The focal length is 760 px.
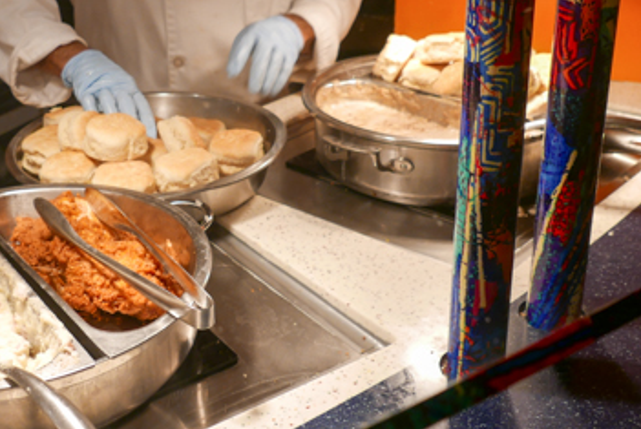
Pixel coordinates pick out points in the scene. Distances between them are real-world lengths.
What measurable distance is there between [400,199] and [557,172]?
0.28 metres

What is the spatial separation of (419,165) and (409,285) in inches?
8.3

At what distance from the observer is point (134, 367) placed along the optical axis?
687 mm

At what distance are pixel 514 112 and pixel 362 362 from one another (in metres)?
0.34

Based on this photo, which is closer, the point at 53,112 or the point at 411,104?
the point at 53,112

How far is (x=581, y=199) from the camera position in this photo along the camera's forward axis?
3.37 feet

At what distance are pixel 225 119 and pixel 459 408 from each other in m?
0.47

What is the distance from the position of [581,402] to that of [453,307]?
0.75 feet

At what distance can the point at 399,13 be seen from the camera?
875 mm

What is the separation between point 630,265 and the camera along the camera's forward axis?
128 centimetres

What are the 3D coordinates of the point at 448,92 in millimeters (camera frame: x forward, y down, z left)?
(1328, -210, -214)

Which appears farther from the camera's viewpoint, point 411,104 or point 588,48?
point 411,104

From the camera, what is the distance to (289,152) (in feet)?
4.50

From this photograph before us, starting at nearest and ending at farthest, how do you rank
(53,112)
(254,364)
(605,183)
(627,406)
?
(53,112) < (254,364) < (627,406) < (605,183)

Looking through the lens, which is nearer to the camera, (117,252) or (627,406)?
(117,252)

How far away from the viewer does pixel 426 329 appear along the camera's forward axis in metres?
0.99

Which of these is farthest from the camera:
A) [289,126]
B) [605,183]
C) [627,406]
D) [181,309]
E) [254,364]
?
[605,183]

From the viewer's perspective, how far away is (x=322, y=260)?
112 cm

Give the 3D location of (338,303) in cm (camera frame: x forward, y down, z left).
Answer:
(101, 11, -2)

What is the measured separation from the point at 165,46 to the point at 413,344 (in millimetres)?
499

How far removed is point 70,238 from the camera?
70 cm

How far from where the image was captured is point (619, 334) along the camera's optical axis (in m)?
1.14

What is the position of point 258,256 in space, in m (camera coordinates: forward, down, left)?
(1.11, 0.06, 0.09)
